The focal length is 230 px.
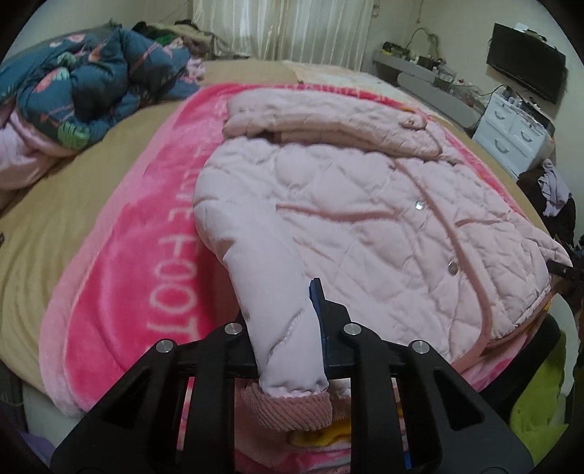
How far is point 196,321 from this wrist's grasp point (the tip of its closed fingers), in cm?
10.0

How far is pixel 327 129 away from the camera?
0.330 m

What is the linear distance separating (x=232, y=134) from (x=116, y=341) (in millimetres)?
325

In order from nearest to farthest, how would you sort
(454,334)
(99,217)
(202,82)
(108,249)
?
(454,334) → (108,249) → (99,217) → (202,82)

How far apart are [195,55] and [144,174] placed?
215.1 centimetres

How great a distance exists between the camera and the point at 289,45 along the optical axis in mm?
1935

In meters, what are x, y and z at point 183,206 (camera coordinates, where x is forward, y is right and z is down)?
(0.258, -0.136, -0.033)

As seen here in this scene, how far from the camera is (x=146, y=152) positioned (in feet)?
1.203

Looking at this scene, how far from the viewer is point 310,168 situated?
0.280 meters

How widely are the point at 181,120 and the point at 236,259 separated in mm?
517

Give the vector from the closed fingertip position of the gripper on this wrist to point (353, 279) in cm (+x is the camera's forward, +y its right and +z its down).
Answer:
(5.4, 5.3, 0.5)

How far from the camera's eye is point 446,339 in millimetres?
154

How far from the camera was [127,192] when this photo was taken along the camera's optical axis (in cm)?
27.7

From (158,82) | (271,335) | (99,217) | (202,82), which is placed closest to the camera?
(271,335)

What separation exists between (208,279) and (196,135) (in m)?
0.352

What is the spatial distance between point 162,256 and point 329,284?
0.167m

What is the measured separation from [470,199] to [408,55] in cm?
293.8

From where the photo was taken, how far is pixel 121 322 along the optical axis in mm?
152

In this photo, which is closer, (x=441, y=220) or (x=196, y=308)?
(x=196, y=308)

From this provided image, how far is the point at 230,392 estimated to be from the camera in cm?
5.0

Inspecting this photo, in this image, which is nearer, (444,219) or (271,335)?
(271,335)

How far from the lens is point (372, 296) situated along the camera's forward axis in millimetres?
176

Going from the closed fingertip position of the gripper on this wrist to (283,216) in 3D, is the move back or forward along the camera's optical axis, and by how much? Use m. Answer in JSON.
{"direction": "forward", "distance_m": 0.088}

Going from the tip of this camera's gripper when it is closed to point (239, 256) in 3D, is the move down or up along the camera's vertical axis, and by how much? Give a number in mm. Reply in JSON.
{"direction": "up", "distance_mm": 23}

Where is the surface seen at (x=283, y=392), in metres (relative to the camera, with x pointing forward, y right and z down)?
(0.055, -0.003, 0.048)

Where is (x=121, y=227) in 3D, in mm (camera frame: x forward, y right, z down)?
(227, -217, -6)
